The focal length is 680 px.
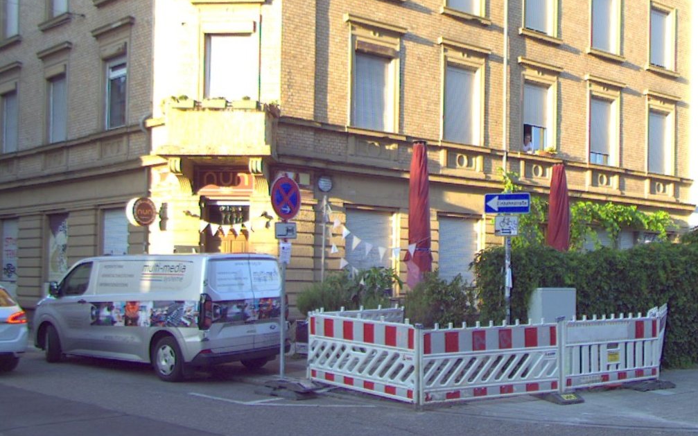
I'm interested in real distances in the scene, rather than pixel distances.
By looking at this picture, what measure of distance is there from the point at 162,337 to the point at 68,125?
11.4m

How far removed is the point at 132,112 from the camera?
17643 mm

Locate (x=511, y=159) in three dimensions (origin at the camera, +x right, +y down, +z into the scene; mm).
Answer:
(4771, -1640, 20085)

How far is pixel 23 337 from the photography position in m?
10.3

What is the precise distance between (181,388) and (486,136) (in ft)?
41.9

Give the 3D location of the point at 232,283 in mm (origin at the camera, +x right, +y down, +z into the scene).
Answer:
(-1769, 974, 10438)

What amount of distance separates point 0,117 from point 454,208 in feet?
49.5

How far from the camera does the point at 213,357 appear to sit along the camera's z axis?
1000cm

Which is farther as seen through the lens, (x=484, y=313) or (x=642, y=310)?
(x=642, y=310)

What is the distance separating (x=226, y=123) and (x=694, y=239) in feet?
32.9

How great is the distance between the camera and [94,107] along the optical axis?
18.8 metres

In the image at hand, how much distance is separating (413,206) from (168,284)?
5586mm

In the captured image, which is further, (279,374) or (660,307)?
(660,307)

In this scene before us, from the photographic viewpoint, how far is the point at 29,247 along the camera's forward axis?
20.8 meters

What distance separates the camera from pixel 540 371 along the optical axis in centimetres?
902

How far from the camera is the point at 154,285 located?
35.0 feet

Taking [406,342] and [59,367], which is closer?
[406,342]

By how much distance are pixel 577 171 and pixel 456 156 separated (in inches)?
192

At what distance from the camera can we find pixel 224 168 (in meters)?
16.3

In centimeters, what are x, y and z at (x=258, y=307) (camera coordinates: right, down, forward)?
(-141, 135, 1070)

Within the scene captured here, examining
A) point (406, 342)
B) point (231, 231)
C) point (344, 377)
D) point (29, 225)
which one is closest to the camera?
point (406, 342)

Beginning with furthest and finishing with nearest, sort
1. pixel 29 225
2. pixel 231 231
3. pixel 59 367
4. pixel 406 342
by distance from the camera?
pixel 29 225 → pixel 231 231 → pixel 59 367 → pixel 406 342

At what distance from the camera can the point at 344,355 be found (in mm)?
9353
